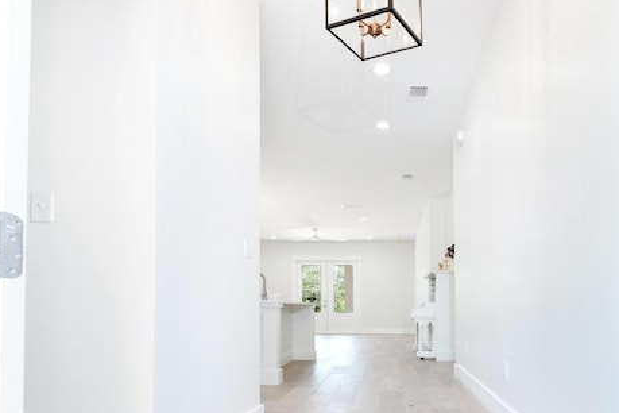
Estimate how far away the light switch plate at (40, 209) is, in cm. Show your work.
Opposite edges: (41, 192), (41, 223)
Physical size ≈ 11.3 cm
Size in the image = 223 - 192 = 31 px
Focal length ≈ 740 px
Distance from the camera = focal length · physical size / size in the image = 740 · 11.3 / 31 = 269.7 cm
